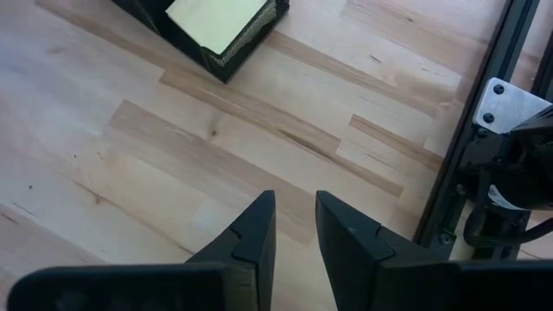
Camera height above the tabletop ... 26 cm.
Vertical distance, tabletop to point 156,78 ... 0 cm.
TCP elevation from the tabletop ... 15 cm.
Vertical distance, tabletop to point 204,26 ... 5 cm.
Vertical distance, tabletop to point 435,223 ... 2 cm.
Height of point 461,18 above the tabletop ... 0 cm.
